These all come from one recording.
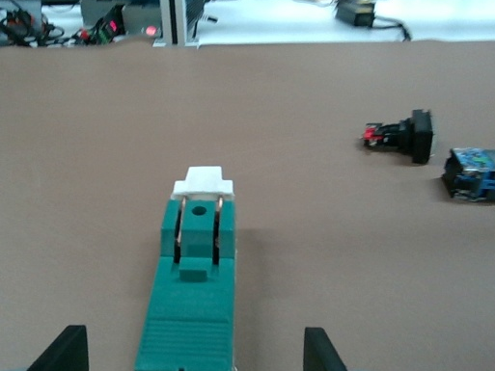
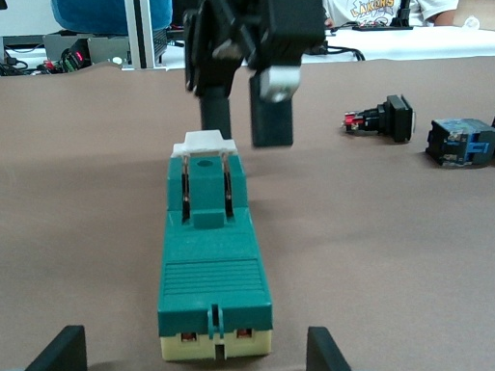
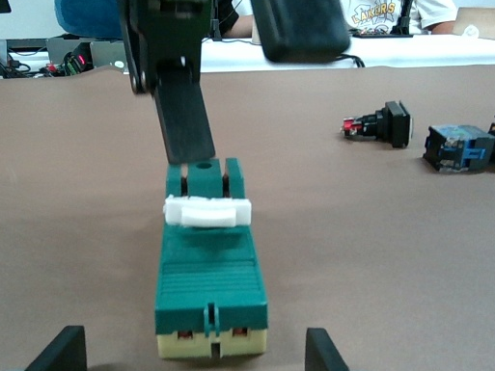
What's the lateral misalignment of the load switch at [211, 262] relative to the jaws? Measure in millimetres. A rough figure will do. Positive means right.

+7

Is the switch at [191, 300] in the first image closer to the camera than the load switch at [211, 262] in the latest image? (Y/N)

N.

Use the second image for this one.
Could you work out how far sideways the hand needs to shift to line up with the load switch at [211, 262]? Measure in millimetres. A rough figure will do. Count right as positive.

+7

